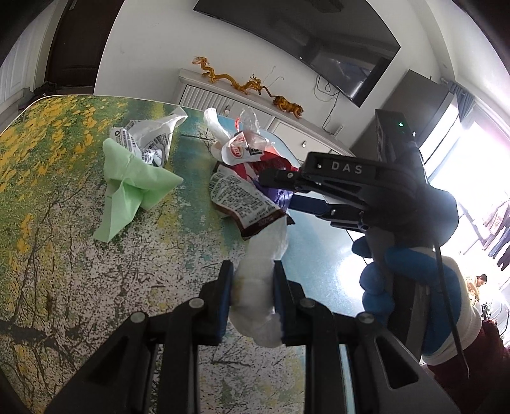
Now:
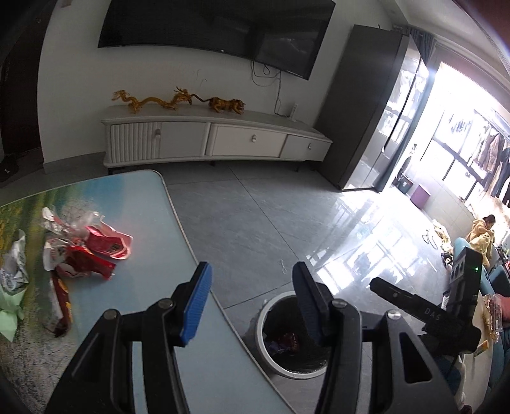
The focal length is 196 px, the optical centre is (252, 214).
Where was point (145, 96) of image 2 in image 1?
[222, 72]
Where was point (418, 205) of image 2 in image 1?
hidden
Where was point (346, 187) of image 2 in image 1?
hidden
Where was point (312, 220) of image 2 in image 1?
hidden
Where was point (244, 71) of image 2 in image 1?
[310, 82]
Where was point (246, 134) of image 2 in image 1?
[299, 138]
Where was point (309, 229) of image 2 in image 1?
hidden
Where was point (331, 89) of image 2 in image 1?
[374, 121]
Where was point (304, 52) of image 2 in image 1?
[363, 82]
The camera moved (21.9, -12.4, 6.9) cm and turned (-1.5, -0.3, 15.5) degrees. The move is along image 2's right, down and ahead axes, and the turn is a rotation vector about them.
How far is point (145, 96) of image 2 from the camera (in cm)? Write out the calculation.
Same point in image 1: (222, 72)
Lens distortion: too large to triangulate
Estimated depth ~ 92.3 cm
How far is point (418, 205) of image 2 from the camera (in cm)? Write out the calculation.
Same point in image 1: hidden, so can't triangulate
Estimated depth ~ 255.7 cm
